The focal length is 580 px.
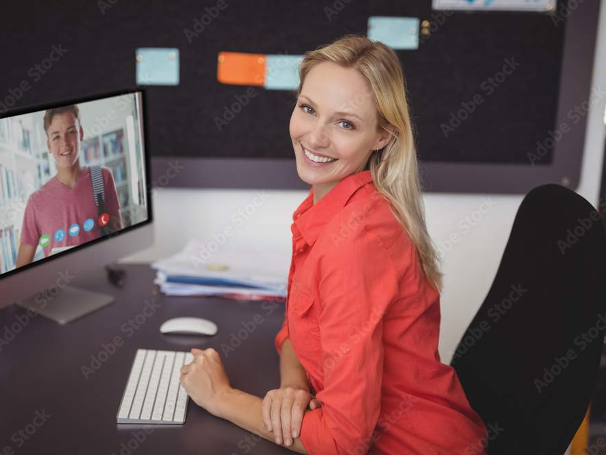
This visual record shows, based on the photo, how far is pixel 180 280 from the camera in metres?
1.37

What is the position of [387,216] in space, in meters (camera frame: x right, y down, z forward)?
(0.13, -0.02, 0.93)

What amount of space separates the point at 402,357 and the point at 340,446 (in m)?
0.18

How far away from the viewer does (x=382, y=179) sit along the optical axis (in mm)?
1005

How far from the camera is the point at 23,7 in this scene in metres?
1.46

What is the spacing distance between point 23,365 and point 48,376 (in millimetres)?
70

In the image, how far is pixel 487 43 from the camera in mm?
1501

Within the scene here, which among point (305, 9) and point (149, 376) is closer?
point (149, 376)

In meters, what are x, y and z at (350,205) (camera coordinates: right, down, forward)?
(0.08, -0.04, 0.94)

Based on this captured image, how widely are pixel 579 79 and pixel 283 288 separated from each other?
3.05 ft

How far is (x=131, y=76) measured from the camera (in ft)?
5.01

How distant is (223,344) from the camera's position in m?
1.16

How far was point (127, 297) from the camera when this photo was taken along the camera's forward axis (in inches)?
52.8

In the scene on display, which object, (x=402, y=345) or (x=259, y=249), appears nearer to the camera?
(x=402, y=345)

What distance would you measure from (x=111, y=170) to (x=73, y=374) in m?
0.44

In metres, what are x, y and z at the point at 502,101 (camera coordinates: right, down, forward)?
(0.52, -0.33, 1.54)

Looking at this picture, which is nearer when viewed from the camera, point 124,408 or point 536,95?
point 124,408

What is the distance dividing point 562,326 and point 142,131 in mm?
953

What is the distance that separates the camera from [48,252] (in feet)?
3.86

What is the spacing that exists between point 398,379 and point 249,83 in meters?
0.91

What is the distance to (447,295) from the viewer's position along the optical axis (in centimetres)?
168
